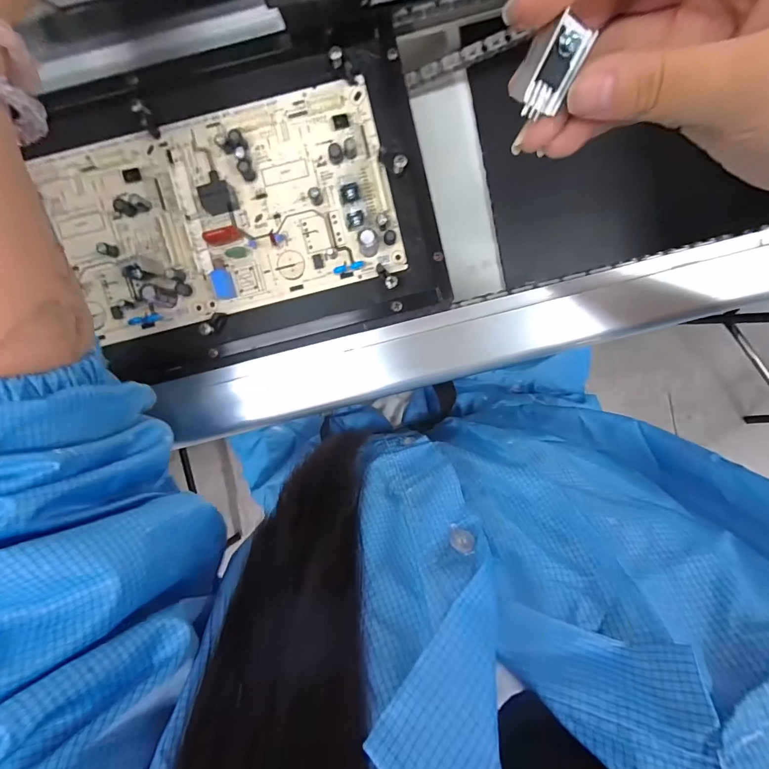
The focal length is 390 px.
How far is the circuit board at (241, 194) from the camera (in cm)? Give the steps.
Endpoints: (66, 256), (388, 175)
Real size ≈ 22.2 cm
Size in the image = √((388 − 66)² + (256 − 175)²) = 332 px
Depth = focal length × real size ÷ size in the image = 390 × 22.2 ÷ 332 = 26.1 cm
